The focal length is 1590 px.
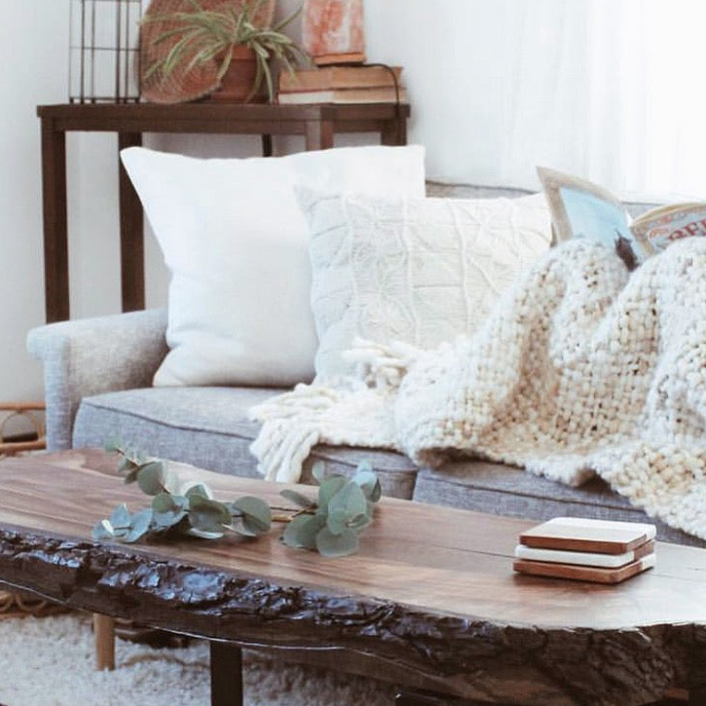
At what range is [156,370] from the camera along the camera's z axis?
3037 mm

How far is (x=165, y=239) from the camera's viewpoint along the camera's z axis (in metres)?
3.03

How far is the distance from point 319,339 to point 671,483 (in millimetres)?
904

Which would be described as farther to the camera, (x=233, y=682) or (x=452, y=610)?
(x=233, y=682)

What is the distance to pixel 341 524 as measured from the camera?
1568 millimetres

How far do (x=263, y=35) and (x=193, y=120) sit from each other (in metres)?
0.24

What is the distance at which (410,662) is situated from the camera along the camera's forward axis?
1344 millimetres

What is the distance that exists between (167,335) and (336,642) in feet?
5.44

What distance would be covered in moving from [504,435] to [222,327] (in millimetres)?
735

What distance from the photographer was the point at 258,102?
361cm

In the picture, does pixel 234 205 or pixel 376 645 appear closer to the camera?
pixel 376 645

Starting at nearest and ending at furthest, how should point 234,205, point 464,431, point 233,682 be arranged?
1. point 233,682
2. point 464,431
3. point 234,205

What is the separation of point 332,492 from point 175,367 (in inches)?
53.7

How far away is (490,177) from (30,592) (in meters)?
1.94

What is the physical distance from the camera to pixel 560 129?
126 inches

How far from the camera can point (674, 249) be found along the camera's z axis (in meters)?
2.24

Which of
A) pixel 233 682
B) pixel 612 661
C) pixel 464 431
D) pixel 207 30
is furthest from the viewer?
pixel 207 30

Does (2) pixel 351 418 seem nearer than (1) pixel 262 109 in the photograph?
Yes

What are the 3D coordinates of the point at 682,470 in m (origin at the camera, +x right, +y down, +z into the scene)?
(0.44, 0.16, 2.14)

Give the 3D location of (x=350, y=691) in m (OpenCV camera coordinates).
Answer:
(0.00, 0.54, 2.52)

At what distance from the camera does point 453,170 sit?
346 centimetres

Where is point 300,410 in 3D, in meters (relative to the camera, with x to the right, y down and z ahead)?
(-0.09, 0.09, 2.60)

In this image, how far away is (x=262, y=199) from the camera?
299 centimetres
